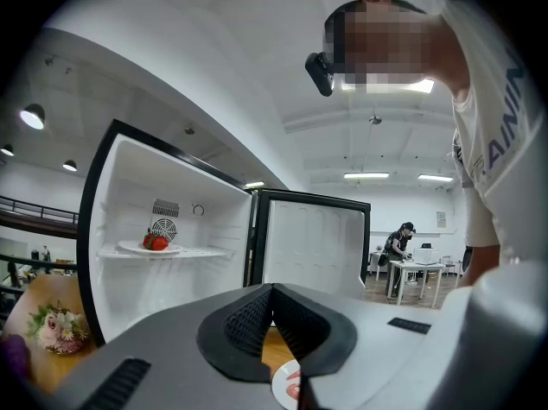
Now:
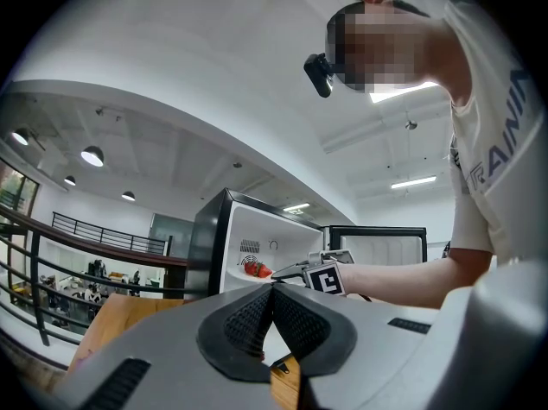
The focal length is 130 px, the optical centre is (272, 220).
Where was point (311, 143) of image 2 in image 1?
[272, 119]
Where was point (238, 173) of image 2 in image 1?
[189, 140]
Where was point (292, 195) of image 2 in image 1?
[247, 172]
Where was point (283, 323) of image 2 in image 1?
on the gripper
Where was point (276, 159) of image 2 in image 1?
[228, 126]
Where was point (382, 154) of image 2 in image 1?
[341, 144]
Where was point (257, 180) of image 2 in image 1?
[210, 152]
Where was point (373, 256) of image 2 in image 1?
[307, 226]
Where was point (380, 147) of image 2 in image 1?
[341, 137]
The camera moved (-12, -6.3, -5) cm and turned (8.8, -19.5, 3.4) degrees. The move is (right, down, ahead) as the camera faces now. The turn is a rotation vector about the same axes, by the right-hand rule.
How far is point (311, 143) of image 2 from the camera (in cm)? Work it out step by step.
Match in image 1: (272, 119)
Lens distortion: too large to triangulate
Depth by eye ≈ 233.9 cm
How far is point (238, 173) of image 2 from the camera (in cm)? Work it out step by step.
Match in image 1: (189, 140)
Lens distortion: too large to triangulate
Depth by eye ≈ 323.8 cm
